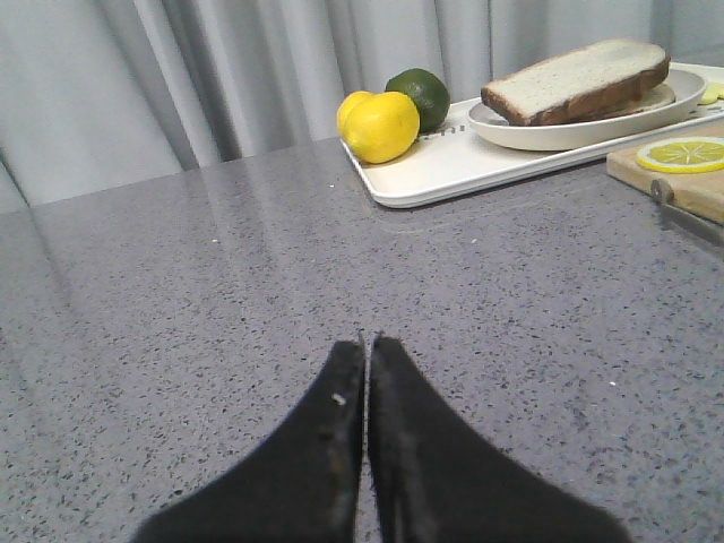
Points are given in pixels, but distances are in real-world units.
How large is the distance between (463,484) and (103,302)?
37.2 cm

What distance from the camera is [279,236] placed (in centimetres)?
42.7

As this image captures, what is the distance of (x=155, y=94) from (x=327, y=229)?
383 mm

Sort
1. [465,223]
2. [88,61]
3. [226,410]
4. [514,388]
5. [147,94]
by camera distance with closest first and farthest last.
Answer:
[514,388] < [226,410] < [465,223] < [88,61] < [147,94]

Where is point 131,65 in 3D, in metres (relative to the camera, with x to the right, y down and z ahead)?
(-0.271, -0.213, 0.657)

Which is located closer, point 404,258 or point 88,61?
point 404,258

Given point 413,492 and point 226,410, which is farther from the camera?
point 226,410

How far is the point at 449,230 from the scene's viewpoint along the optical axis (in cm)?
37.1

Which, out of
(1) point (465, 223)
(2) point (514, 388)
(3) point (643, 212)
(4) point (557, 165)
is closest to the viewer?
(2) point (514, 388)

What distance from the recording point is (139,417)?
257 mm

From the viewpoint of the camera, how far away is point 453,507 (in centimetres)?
6.1

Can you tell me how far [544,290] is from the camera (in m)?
0.280

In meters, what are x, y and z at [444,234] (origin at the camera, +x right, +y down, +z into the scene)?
(0.054, -0.008, 0.367)

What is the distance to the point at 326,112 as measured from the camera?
0.699 meters

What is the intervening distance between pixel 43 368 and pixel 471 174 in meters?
0.328

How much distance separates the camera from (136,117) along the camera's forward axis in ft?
2.177

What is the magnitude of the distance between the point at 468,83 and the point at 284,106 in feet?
0.787

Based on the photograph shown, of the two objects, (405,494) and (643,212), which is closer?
(405,494)

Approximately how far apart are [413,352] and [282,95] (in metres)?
0.538

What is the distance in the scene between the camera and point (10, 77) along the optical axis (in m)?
0.635

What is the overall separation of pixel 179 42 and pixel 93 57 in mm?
96

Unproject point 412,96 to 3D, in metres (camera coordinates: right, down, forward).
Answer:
(0.051, -0.155, 0.574)

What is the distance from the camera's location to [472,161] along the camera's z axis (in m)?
0.486
